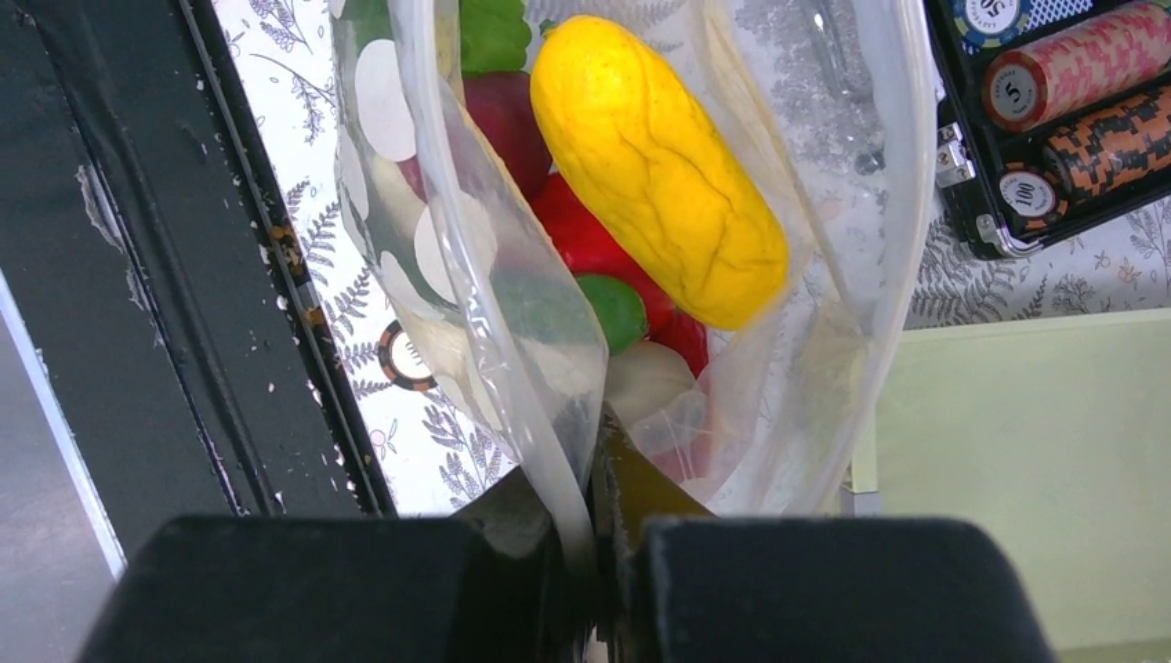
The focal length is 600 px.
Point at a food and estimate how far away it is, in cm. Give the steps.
Pixel: (652, 171)
Edges: (598, 217), (713, 125)
Apparent size = sqrt((713 - 598)**2 + (217 - 125)**2) = 147 px
Real size ~ 4.4 cm
Distance = focal length * real size / apparent size = 600 * 4.4 / 147 = 18.0 cm
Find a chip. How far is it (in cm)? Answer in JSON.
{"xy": [989, 35], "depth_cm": 29.1}
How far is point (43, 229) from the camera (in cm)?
28.8
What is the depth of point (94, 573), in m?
0.301
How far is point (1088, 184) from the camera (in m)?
0.285
